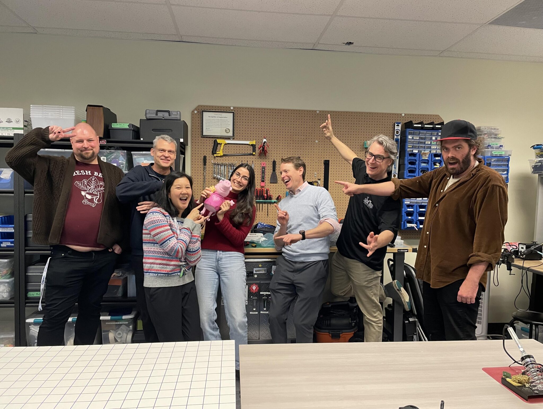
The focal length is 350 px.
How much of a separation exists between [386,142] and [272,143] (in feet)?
5.22

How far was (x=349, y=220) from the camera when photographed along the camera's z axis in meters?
2.66

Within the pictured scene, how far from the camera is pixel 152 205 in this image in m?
2.28

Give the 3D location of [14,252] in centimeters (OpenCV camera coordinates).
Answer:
(-216, 40, 291)

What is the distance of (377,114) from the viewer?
3826mm

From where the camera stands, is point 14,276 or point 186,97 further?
point 186,97

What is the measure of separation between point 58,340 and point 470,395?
2458mm

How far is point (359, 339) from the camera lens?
318 cm

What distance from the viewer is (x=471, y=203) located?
1839 mm

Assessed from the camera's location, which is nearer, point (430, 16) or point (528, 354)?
point (528, 354)

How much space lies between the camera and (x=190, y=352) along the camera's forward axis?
1234 millimetres

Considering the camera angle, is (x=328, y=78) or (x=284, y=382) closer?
(x=284, y=382)

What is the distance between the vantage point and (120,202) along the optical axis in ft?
7.93

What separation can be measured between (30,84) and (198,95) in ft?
5.38

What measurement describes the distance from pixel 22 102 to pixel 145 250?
2532 millimetres

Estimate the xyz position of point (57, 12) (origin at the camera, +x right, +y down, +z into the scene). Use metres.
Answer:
(-1.80, -1.61, 2.90)

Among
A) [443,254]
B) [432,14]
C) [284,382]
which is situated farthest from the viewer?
[432,14]

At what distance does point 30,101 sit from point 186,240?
2.65m

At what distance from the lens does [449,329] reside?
1.91 metres

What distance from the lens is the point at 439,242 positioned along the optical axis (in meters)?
1.92

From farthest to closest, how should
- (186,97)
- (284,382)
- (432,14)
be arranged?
1. (186,97)
2. (432,14)
3. (284,382)

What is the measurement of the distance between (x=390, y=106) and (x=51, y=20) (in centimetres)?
342

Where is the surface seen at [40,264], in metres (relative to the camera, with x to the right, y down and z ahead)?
(-1.99, 0.52, 2.97)
